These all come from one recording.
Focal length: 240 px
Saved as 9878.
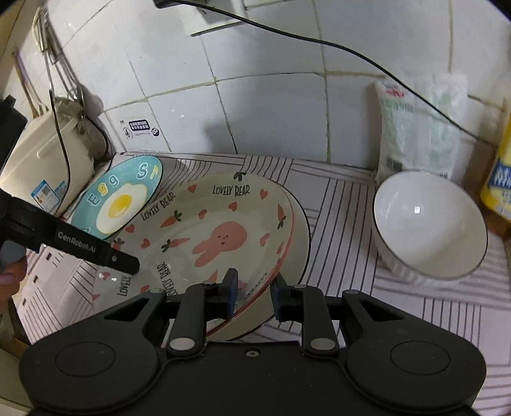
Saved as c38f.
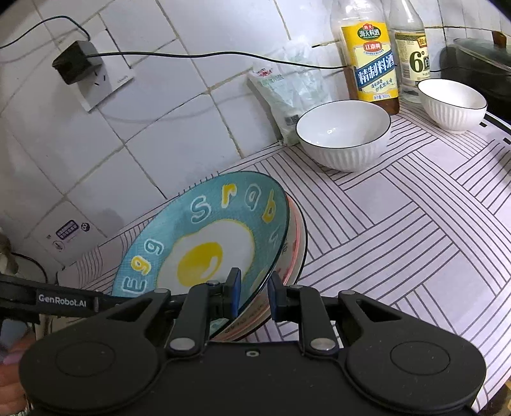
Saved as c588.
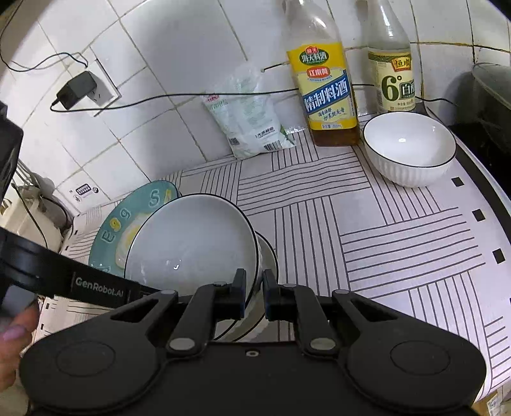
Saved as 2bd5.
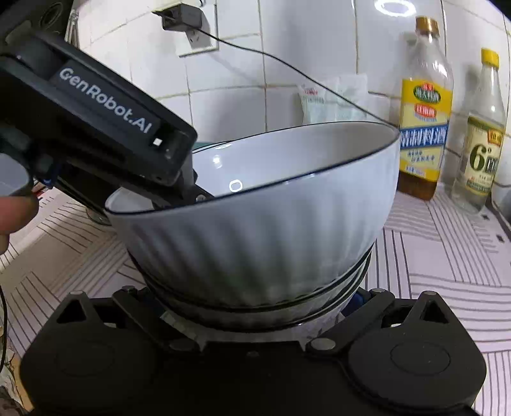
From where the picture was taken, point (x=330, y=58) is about 28.7 centimetres away.
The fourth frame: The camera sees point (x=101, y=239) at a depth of 25.7 centimetres.
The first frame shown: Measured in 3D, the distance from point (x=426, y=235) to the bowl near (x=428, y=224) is 1.2 centimetres.
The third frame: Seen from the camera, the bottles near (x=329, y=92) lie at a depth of 27.2 centimetres.
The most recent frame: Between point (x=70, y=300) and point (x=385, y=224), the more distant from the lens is point (x=385, y=224).
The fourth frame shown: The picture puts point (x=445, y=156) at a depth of 29.0 centimetres.
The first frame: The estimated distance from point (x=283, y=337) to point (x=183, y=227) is 14.0 centimetres.
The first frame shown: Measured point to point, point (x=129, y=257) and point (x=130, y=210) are 17.8 centimetres apart.
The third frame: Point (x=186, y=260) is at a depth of 19.4 centimetres.
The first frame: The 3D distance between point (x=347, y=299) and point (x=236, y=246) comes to 11.7 centimetres.
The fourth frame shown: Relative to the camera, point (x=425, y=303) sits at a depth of 6.8 centimetres.
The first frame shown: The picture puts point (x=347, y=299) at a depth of 8.3 centimetres.
